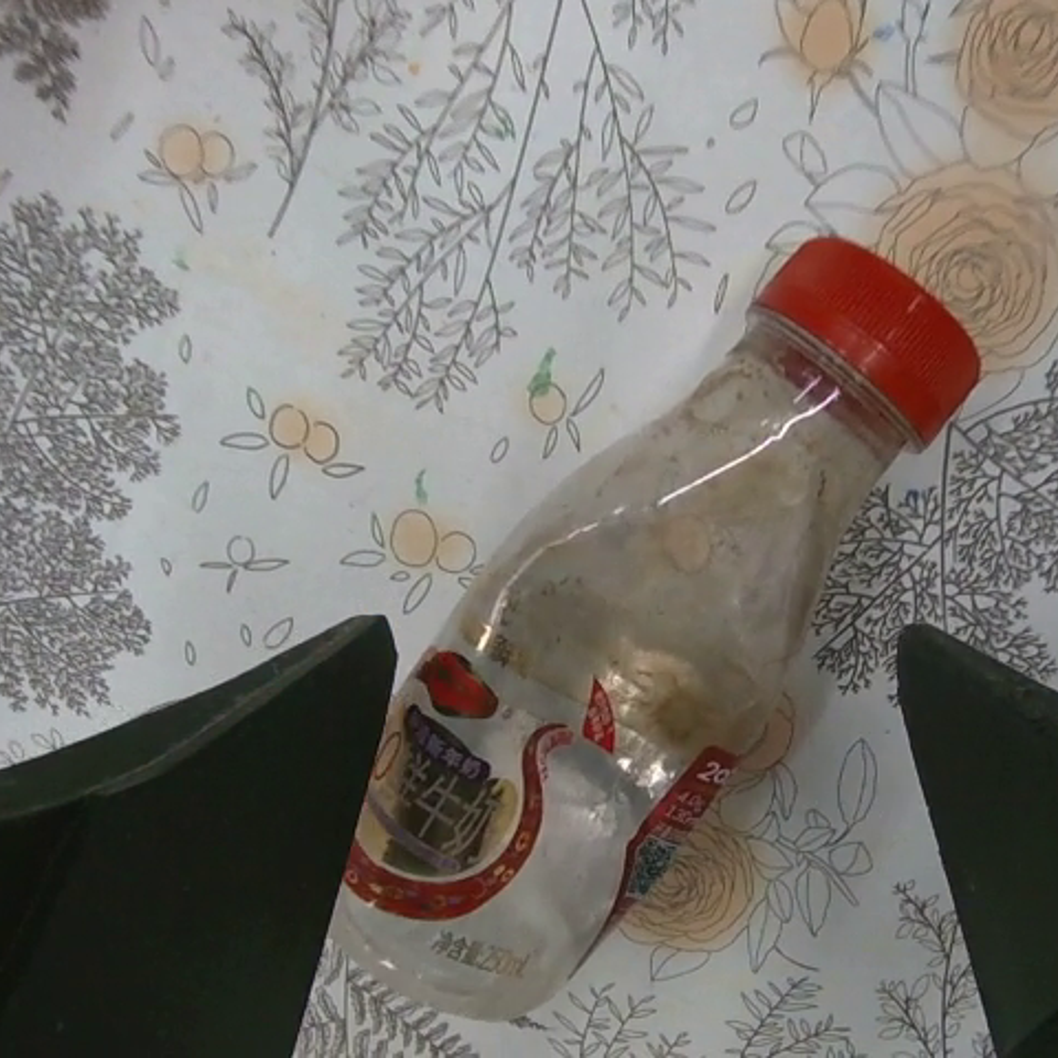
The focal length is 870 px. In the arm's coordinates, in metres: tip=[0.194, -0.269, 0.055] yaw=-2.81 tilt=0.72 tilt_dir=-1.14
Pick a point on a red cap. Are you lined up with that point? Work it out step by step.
Red cap: at (836, 287)
Spot straight below the gripper: (643, 637)
Error right in the picture ≈ 0.031 m
Error up in the picture ≈ 0.059 m
Picture right, in the arm's axes = (cos(yaw), sin(yaw)) = (cos(-2.81), sin(-2.81)) = (-0.946, -0.326)
Picture up, in the arm's axes = (-sin(yaw), cos(yaw)) = (0.326, -0.946)
Move = error right × picture right + error up × picture up = 0.031 × (-0.946, -0.326) + 0.059 × (0.326, -0.946) = (-0.010, -0.066) m
Goal = tip + move = (0.194, -0.269) + (-0.010, -0.066) = (0.184, -0.335) m
Length of the move = √((-0.010)² + (-0.066)²) = 0.067 m
Lined up (within 0.02 m)? 0.067 ≥ 0.02, so no
